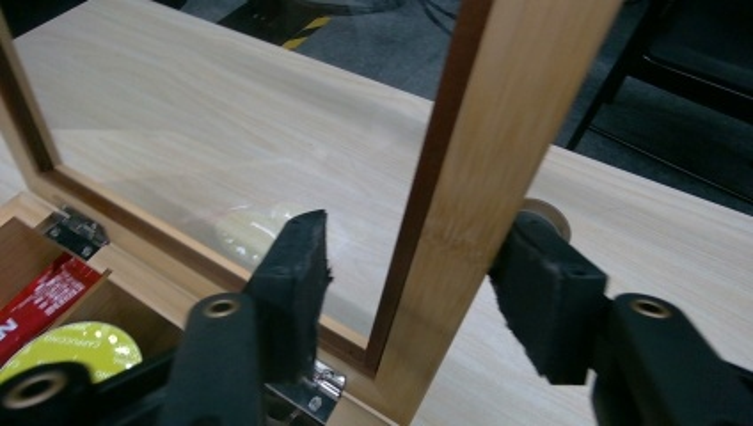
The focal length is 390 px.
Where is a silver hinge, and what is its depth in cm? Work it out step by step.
Position in the image: (73, 231)
Edges: (66, 248), (84, 218)
Span in pixels = √((84 - 66)² + (248 - 218)²) = 35 px
True span ≈ 1.7 cm
Depth = focal length · true span / span in pixels = 390 · 1.7 / 35 = 18.9 cm
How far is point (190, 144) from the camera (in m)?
0.322
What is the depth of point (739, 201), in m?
1.040
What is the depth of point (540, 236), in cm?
7.9
